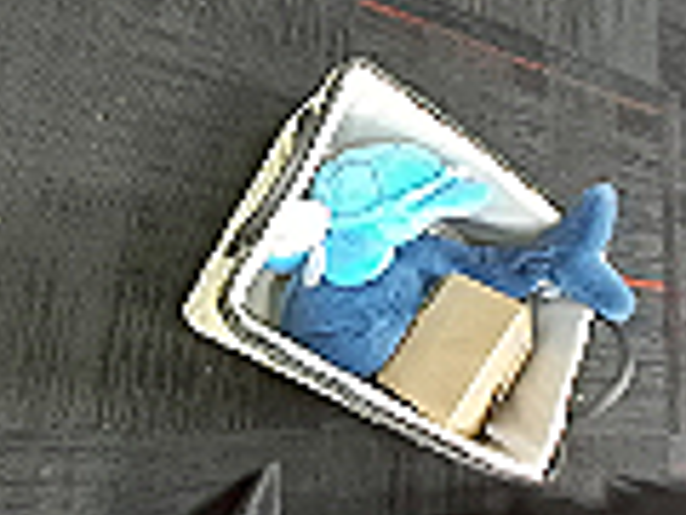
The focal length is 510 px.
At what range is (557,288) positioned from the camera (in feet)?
1.985

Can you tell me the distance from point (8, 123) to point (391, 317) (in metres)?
0.433

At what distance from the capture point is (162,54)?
59.5 cm

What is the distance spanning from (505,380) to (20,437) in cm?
50.2

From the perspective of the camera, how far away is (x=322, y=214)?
0.493 meters

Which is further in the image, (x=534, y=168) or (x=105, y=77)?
(x=534, y=168)

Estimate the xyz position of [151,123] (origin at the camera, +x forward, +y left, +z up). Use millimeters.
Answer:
(578, 215, 151)

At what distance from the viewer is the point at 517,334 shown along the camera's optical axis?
51.4cm

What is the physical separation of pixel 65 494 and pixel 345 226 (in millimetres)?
379

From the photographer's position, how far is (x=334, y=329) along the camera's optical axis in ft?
1.587

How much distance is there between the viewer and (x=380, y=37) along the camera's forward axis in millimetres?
722

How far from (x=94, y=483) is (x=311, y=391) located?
246 mm

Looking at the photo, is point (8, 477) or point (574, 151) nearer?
point (8, 477)

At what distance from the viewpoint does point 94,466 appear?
50.6 cm

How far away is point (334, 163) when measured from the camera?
0.525 m

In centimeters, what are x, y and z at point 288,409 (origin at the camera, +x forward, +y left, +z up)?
(59.8, 6.4, -17.8)

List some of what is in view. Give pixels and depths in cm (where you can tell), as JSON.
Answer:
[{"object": "blue plush toy", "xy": [385, 254], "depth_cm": 46.7}, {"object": "cardboard box", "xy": [460, 351], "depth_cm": 48.6}, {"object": "basket", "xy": [242, 283]}]
